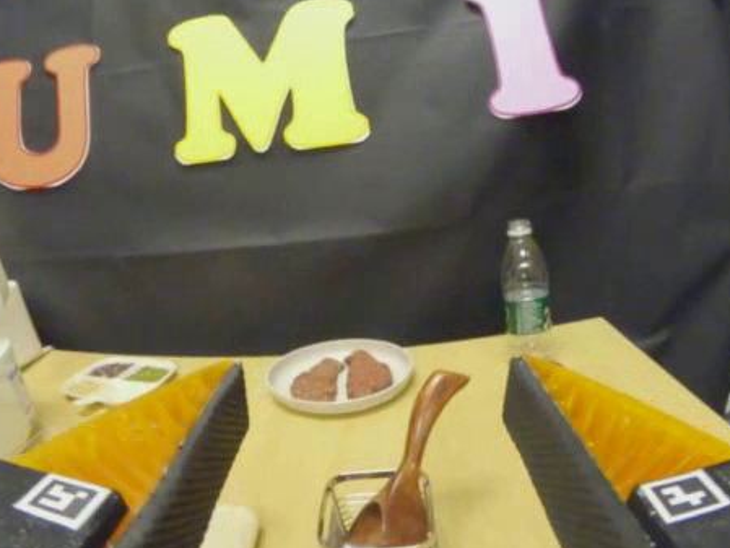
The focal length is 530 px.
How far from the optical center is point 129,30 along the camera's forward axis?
837mm

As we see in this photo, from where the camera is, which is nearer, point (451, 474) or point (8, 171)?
point (451, 474)

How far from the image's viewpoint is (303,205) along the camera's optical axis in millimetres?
929

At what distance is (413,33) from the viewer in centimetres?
85.2

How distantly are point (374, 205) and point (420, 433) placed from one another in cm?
59.4

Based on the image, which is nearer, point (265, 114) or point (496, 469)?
point (496, 469)

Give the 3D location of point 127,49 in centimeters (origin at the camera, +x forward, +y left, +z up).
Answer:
(84.7, 46.5, 46.4)

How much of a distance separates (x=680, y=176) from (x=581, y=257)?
265 millimetres

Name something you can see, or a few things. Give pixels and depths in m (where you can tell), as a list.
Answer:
- wire chopstick holder [381, 545]
- water bottle [525, 280]
- small compartment dish [116, 378]: 0.780 m
- wooden spoon [423, 439]: 0.396 m

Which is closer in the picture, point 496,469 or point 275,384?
point 496,469

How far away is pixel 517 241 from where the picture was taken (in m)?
0.68

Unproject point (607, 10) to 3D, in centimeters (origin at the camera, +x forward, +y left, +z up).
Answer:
(79.9, -46.9, 54.1)

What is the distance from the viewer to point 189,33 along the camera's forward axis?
858 mm

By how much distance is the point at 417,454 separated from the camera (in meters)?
0.39

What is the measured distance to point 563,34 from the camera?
0.81m

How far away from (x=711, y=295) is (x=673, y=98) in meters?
0.47

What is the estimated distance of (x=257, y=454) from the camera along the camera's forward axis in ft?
1.92

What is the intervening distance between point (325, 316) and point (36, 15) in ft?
3.01
